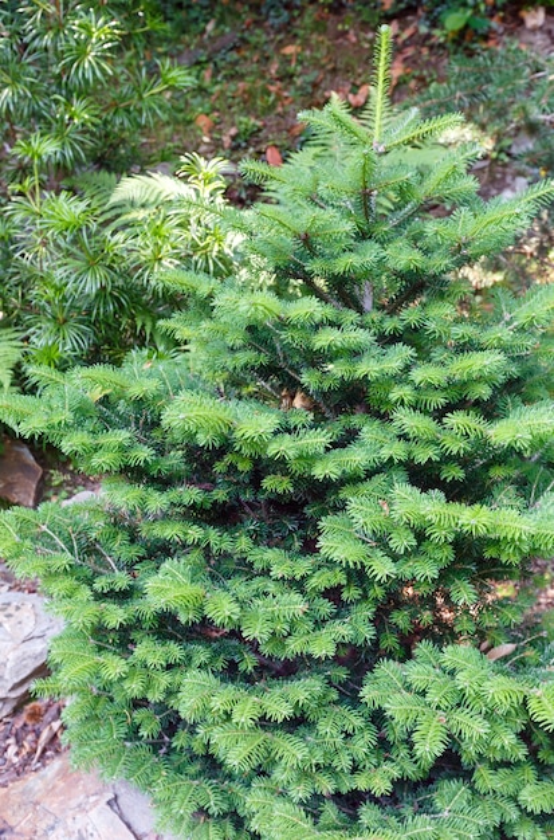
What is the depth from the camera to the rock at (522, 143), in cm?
451.6
